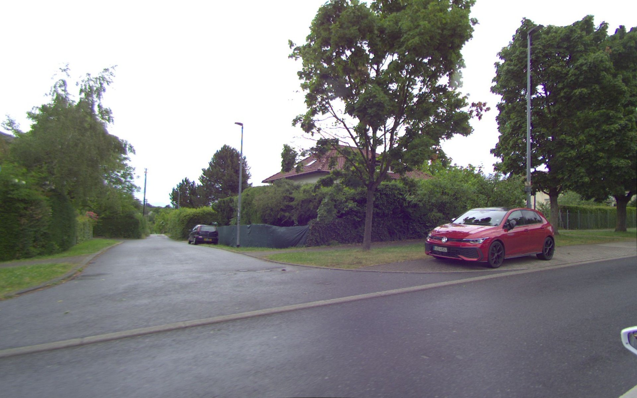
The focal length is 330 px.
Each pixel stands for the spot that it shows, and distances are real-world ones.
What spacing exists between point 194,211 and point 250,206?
16.6 metres

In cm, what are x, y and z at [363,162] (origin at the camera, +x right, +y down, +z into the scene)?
(146, -129, 1128)

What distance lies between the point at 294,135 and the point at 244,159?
4429 cm

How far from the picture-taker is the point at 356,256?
9.38 meters

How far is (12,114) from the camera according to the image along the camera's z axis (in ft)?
49.8

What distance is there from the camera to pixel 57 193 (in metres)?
17.3

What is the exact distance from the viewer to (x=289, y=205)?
56.6 ft

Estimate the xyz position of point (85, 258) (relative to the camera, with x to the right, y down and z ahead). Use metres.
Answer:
(-6.72, 1.58, 9.34)

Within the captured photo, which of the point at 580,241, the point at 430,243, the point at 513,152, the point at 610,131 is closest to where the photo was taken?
the point at 430,243

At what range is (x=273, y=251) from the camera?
1131cm

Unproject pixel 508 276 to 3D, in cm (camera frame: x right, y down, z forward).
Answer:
(391, 152, 684)

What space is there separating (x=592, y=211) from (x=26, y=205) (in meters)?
39.9

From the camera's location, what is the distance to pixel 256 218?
19118 millimetres

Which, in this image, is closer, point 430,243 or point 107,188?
point 430,243

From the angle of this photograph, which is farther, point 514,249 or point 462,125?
point 462,125

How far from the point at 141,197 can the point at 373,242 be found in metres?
48.3

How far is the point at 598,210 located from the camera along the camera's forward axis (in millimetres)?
30486

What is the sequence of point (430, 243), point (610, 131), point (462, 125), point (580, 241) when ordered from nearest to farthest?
point (430, 243), point (462, 125), point (580, 241), point (610, 131)

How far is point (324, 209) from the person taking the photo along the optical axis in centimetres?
1049

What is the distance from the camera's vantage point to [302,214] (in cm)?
1695

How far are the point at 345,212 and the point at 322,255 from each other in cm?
627

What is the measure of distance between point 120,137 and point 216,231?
946cm

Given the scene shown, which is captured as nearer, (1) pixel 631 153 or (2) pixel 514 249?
(2) pixel 514 249
